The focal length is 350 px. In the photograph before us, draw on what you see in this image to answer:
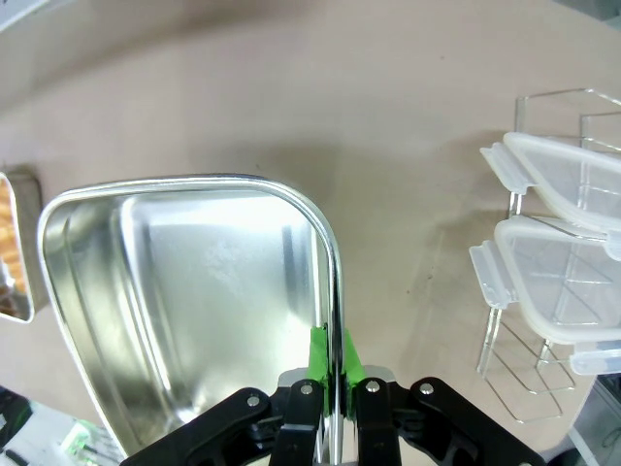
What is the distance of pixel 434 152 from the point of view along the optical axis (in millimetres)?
298

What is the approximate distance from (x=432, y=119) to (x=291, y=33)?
148mm

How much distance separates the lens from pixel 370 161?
0.999 feet

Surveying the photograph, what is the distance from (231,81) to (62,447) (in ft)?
2.621

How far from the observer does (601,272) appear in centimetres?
31.3

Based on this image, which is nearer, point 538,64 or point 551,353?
point 538,64

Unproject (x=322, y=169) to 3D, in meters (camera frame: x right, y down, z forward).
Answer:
(0.011, -0.064, 0.309)

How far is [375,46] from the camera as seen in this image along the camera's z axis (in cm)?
27.6

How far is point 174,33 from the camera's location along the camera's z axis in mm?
282

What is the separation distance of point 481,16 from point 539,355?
1.241 ft

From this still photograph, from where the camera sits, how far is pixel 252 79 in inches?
11.47

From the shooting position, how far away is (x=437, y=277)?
1.076 ft

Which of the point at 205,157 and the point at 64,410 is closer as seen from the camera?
the point at 205,157

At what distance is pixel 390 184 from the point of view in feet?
1.012

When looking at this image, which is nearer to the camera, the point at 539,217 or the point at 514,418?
the point at 539,217

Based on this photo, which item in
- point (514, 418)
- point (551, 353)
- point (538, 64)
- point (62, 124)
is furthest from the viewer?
point (514, 418)

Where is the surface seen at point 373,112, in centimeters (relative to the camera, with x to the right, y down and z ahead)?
(5.5, -11.4, 29.2)

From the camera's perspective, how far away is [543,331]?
0.179 metres

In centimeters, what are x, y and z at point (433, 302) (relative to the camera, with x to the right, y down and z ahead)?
(12.3, 6.1, 33.5)

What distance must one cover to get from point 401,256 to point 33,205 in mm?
421

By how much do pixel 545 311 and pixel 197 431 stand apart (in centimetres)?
21.2

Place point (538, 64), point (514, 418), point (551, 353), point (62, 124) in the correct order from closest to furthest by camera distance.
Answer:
point (538, 64)
point (62, 124)
point (551, 353)
point (514, 418)

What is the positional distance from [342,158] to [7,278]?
0.485m
